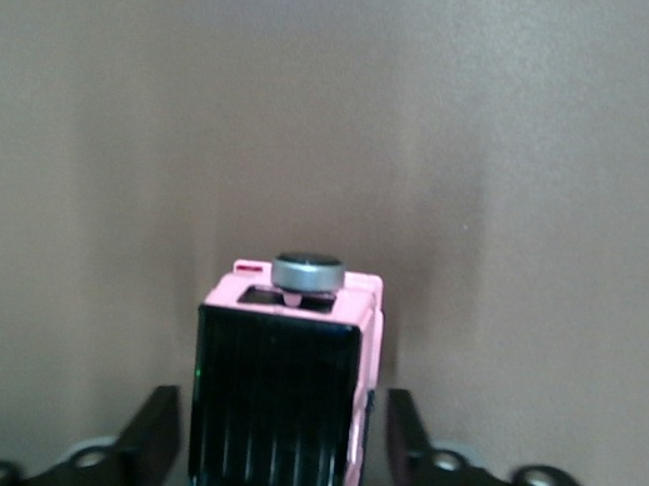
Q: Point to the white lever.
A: I can't find the white lever in this picture.
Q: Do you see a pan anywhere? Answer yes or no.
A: no
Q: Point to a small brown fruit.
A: I can't answer that: there isn't a small brown fruit in the photo.
